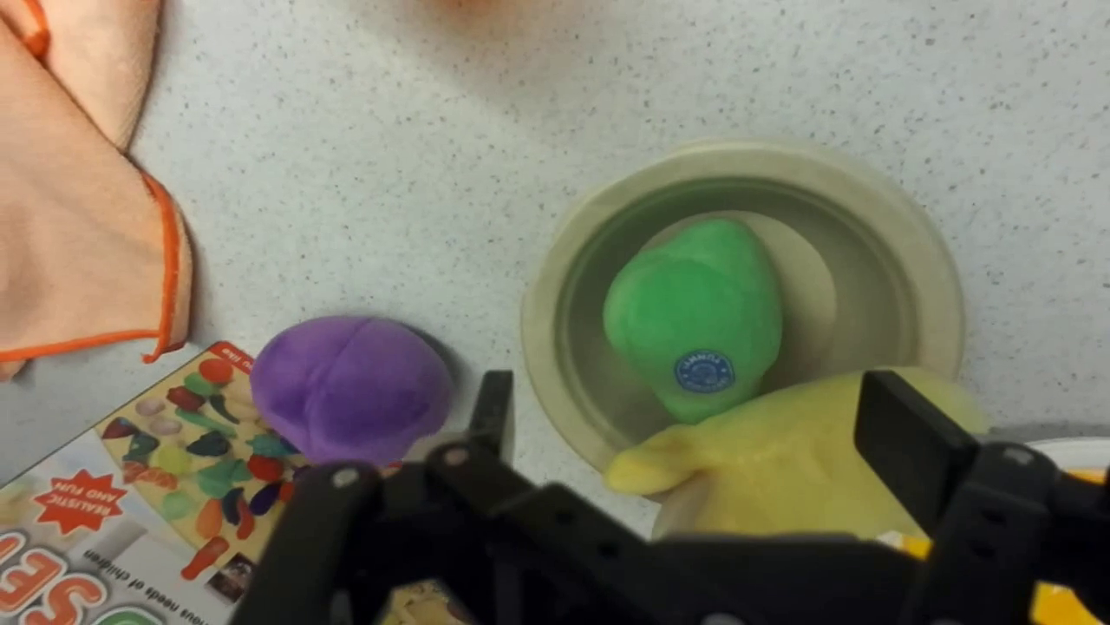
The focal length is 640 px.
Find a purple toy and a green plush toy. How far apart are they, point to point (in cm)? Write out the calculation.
Purple toy: pixel (349, 378), depth ≈ 24.9 cm
Green plush toy: pixel (691, 302), depth ≈ 20.2 cm
Difference across the image ≈ 12.8 cm
Depth difference = 24.9 − 20.2 = 4.7 cm
Distance = √(difference across the image² + depth difference²) = √(12.8² + 4.7²) = 13.6 cm
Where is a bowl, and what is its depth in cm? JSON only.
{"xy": [869, 283], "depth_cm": 21.8}
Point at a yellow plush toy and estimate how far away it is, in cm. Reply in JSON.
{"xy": [765, 470], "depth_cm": 17.7}
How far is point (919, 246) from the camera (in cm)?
20.2
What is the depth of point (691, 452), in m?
0.187
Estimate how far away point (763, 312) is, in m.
0.205
